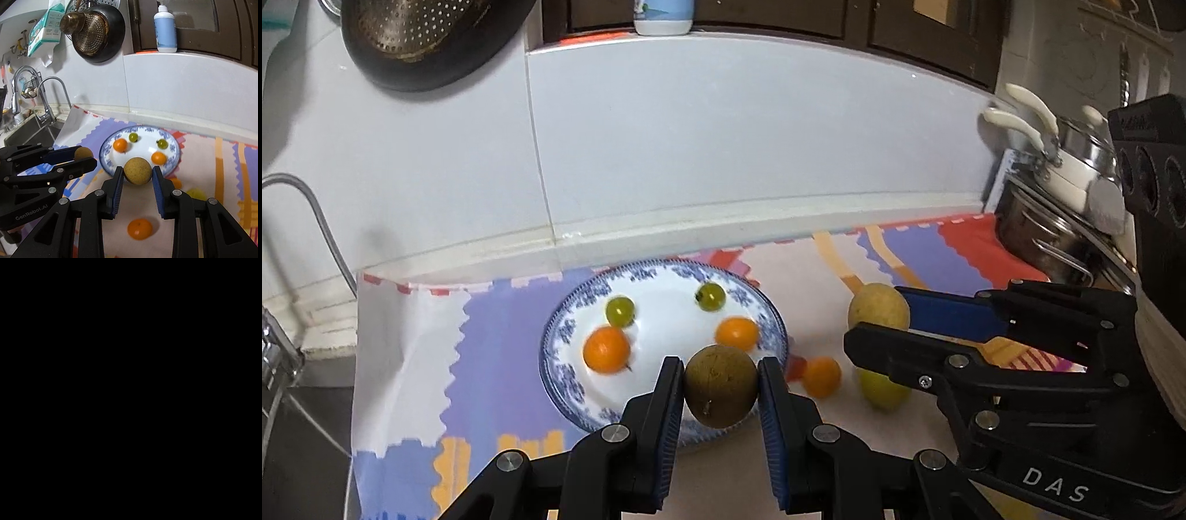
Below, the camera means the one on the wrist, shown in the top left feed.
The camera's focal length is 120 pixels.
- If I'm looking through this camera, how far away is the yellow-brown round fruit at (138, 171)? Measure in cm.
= 10.0
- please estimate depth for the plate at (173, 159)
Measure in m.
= 0.278
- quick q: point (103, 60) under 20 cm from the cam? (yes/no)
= no
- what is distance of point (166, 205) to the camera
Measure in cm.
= 6.1
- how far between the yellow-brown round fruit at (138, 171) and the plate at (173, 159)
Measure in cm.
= 20.7
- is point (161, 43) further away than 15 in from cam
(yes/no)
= no
